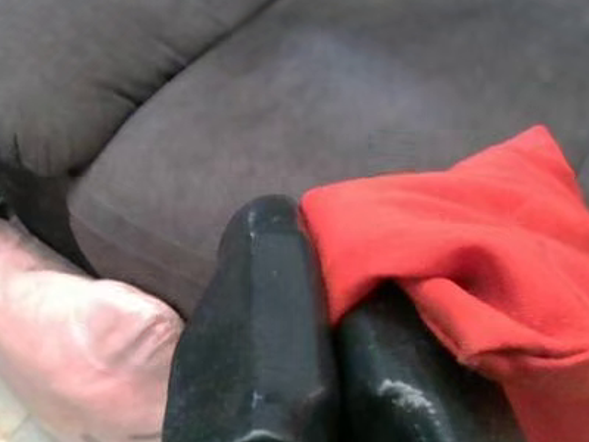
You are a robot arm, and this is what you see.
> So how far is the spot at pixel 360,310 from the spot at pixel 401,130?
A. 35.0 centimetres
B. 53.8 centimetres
B
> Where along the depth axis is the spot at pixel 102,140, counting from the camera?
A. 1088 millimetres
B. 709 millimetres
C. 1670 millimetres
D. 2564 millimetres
B
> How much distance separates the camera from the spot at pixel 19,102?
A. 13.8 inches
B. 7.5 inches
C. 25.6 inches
C
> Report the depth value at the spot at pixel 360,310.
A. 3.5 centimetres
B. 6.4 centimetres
B
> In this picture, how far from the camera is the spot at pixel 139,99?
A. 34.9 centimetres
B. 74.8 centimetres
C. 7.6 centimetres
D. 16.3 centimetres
B
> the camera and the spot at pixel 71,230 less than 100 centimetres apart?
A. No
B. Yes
B
